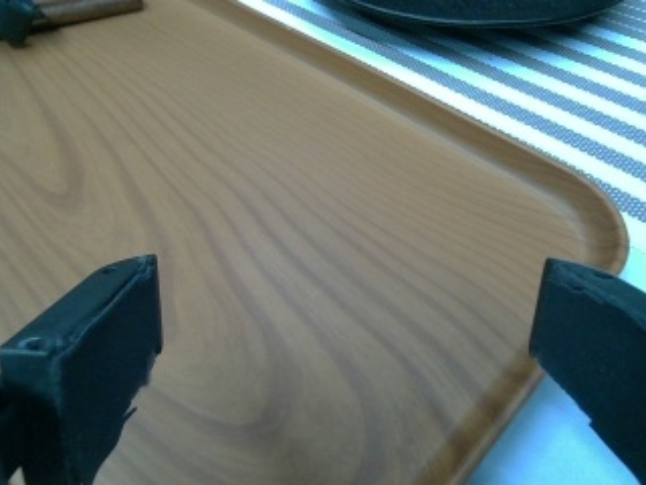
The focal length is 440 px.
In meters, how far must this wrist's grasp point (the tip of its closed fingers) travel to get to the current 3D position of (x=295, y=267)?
0.043

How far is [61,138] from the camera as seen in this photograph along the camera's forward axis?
0.650 ft

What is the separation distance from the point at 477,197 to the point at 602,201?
4.2cm

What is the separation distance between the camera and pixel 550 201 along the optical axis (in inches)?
6.76

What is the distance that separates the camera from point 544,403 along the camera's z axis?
0.128m

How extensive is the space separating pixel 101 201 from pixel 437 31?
0.210 meters

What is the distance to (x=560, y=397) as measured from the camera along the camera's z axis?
0.130 metres

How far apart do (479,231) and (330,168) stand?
0.064 m

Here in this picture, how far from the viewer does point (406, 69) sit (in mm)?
237

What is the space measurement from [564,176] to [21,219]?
0.213 m

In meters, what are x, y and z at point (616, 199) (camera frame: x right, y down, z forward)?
(0.117, -0.017, 0.180)

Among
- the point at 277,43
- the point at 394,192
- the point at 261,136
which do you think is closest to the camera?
the point at 394,192

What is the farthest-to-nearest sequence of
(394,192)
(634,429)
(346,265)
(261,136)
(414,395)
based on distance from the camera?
(261,136) → (394,192) → (346,265) → (414,395) → (634,429)

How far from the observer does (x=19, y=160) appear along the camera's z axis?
0.189 meters

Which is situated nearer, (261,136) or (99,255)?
(99,255)

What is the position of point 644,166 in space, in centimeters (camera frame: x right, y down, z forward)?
(13.6, -3.2, 19.1)

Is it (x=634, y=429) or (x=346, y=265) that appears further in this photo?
(x=346, y=265)

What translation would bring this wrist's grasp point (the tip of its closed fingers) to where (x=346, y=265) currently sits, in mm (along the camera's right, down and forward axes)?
(5, 2, 41)

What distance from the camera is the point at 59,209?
171 mm

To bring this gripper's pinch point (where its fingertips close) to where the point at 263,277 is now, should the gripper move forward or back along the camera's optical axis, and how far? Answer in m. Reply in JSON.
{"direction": "forward", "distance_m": 0.038}

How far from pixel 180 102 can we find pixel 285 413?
0.527 ft

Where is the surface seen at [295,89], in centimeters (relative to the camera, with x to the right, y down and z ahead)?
(-1.4, -7.6, 21.9)

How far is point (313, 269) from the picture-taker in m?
0.153

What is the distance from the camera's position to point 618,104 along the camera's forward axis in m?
0.219

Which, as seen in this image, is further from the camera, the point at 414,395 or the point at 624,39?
the point at 624,39

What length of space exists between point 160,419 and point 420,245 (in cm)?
10.2

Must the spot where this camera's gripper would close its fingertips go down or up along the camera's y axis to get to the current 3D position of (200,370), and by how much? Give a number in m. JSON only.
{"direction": "down", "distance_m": 0.032}
